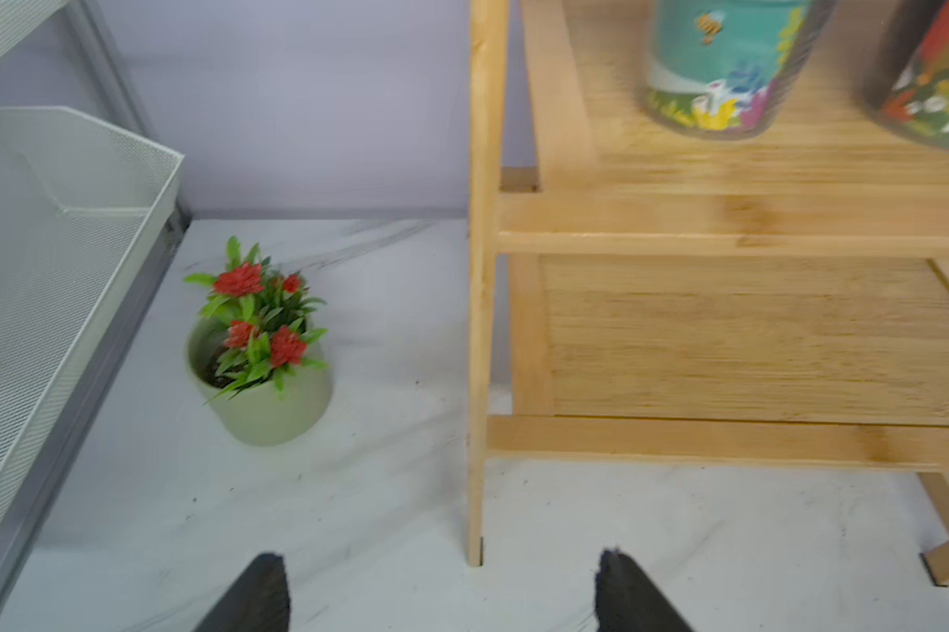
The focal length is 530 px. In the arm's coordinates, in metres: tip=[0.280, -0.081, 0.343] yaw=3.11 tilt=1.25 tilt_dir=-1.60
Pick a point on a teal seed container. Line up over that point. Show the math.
Teal seed container: pixel (745, 23)
Where the gripper would land: below the image
Offset right in the image ≈ 0.097 m
Offset up in the image ≈ 0.146 m
Image right, in the arm's axes = (cos(yaw), sin(yaw)) = (cos(3.11), sin(3.11)) = (-1.000, 0.032)
Image up, in the arm's axes = (-sin(yaw), cos(yaw)) = (-0.032, -1.000)
Move = offset right · image right + offset up · image up = 0.097 · (-1.000, 0.032) + 0.146 · (-0.032, -1.000) = (-0.102, -0.143) m
Target = tip + move = (0.280, -0.081) + (-0.102, -0.143) = (0.178, -0.224) m
Distance to move = √((-0.102)² + (-0.143)²) = 0.176 m
Lined up before moving (within 0.02 m)? 0.176 ≥ 0.02, so no
